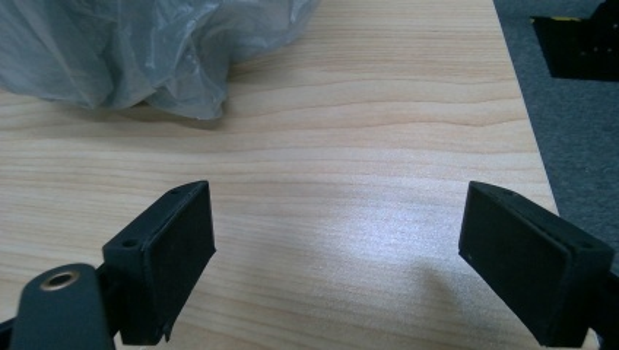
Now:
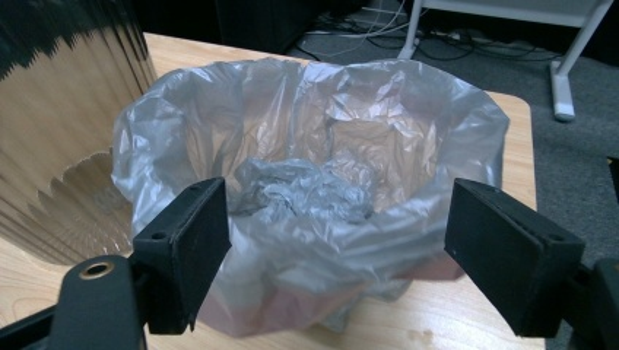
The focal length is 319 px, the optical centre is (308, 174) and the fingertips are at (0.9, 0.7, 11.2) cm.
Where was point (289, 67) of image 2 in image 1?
out of view
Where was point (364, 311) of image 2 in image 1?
[256, 101]
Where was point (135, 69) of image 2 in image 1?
out of view
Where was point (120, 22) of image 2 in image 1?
out of view
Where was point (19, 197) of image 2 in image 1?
out of view
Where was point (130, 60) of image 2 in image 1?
out of view
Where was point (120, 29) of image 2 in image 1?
out of view
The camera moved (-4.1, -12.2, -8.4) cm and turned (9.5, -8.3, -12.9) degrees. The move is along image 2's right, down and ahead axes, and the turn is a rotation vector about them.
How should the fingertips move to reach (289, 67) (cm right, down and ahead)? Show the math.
Match in image 1: out of view, so can't triangulate
Depth by eye ~ 29.9 cm
Right of the camera = (x - centre x) * depth / focal length = (289 - 308) * 29.9 / 319 = -1.8 cm
Down from the camera = (y - centre y) * depth / focal length = (67 - 174) * 29.9 / 319 = -10.0 cm
Offset = (right, down, depth) - fingertips = (-1.8, -10.0, 29.9) - (0.9, 0.7, 11.2) = (-2.7, -10.7, 18.7) cm
Between the fingers? no
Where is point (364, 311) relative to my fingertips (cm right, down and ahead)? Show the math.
Match in image 1: (256, 101)
Lens distortion: small
Corrected for the turn = (256, 101) rotated by (-9.5, 8.3, 12.9) degrees = (314, 151)
Shift in y = 151 - 311 = -160 px
Pixels from centre = 151 - 174 = -23 px
Depth = (focal length * move down - pixels from centre * move ahead) / shift = (319 * (-12.2) - (-23) * (-8.4)) / (-160) = (-3891.8 - 193.2) / (-160) = -4085 / (-160) = 25.5 cm
Right of the camera = (x - centre x) * depth / focal length = (364 - 308) * 25.5 / 319 = 4.5 cm
Down from the camera = (y - centre y) * depth / focal length = (311 - 174) * 25.5 / 319 = 11.0 cm
Offset = (right, down, depth) - fingertips = (4.5, 11.0, 25.5) - (0.9, 0.7, 11.2) = (3.6, 10.3, 14.3) cm
Between the fingers? no
